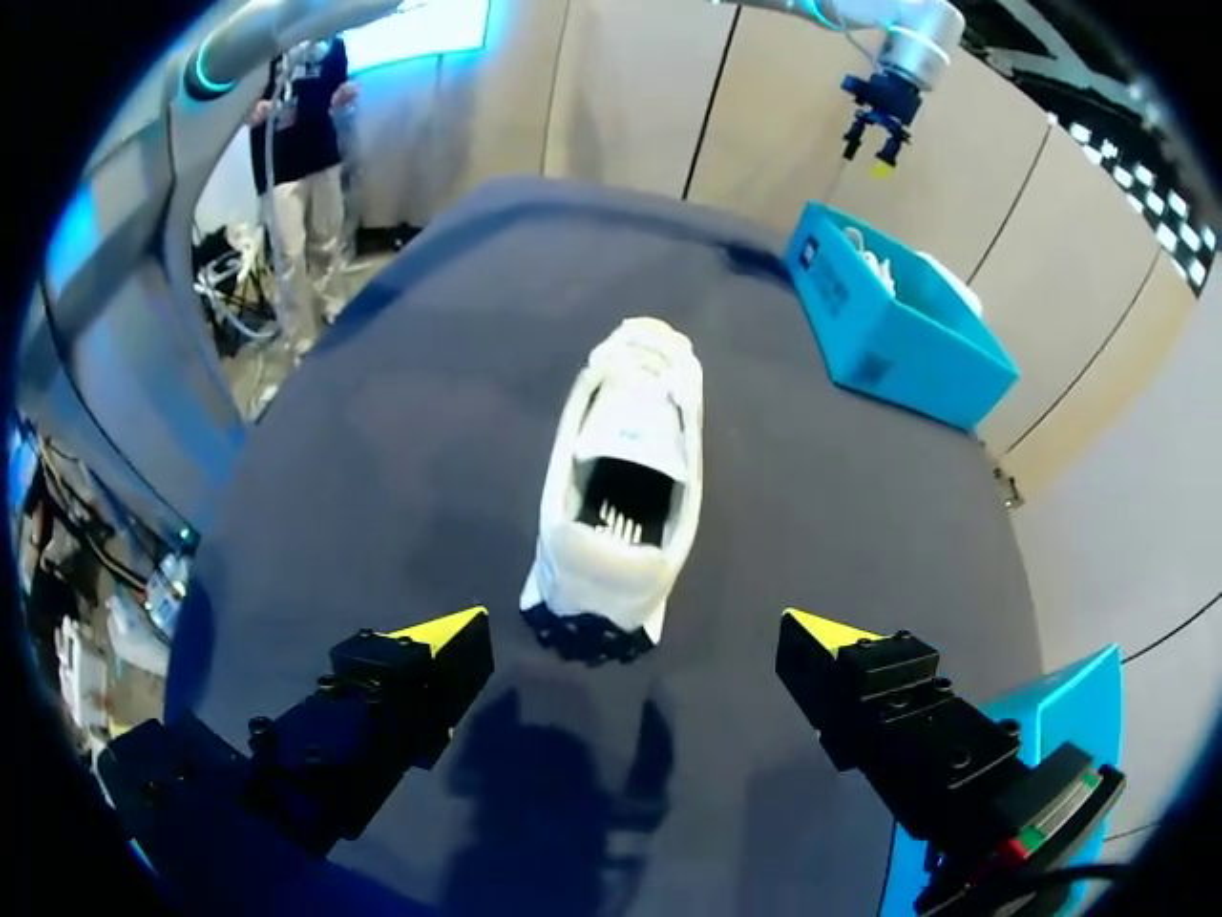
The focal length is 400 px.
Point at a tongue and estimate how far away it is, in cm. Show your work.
Location: (631, 425)
Opposite edges: (589, 414), (683, 433)
Size in the image = sqrt((683 - 589)**2 + (433 - 414)**2) = 96 px
True size ~ 5.7 cm
Depth = focal length * true size / size in the image = 400 * 5.7 / 96 = 23.8 cm
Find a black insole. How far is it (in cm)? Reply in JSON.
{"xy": [638, 491], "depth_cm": 27.1}
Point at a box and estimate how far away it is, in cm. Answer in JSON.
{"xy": [913, 348], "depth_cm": 39.0}
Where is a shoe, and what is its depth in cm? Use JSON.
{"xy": [617, 577], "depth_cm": 17.0}
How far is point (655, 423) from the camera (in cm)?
23.8
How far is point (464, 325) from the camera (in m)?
0.396
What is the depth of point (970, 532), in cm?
37.3
